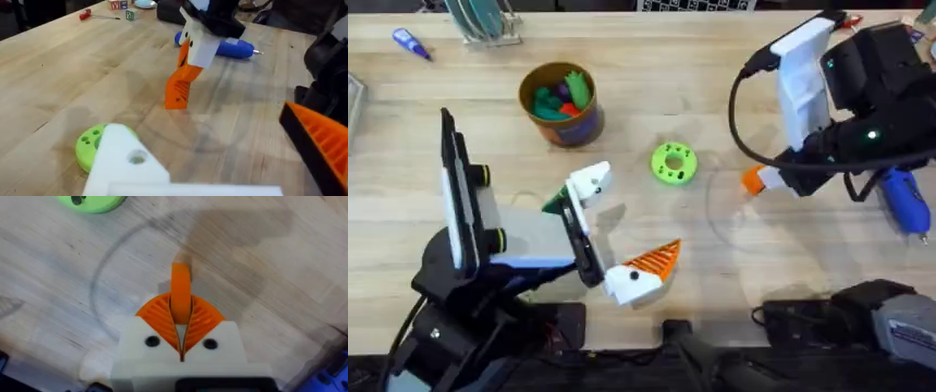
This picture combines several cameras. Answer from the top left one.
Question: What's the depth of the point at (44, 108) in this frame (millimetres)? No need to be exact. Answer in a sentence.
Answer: Its depth is about 430 millimetres.

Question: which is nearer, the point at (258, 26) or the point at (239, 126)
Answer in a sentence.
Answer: Pretty sure it's the point at (239, 126).

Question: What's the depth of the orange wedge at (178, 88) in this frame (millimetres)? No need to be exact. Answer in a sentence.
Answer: Its depth is about 433 millimetres.

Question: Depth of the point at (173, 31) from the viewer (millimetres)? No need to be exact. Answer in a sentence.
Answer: It's roughly 766 millimetres from the lens.

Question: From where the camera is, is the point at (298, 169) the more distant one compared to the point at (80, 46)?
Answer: No.

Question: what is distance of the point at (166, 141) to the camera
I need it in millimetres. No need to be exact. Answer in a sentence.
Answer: Its depth is about 393 millimetres.

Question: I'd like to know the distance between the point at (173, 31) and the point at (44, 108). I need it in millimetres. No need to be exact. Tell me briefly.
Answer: 459 millimetres

